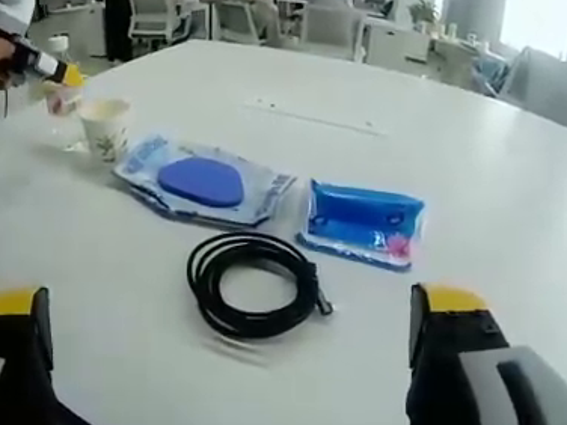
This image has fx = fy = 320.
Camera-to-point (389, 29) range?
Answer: Around 2.591 m.
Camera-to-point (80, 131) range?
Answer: Around 0.454 m.
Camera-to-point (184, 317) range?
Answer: Around 0.249 m.
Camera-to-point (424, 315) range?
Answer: Around 0.091 m.
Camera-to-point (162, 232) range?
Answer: Around 0.318 m.
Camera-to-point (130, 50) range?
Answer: Around 2.981 m.
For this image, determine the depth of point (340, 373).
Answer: Around 0.228 m.
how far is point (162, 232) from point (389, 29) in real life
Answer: Around 3.100 m.
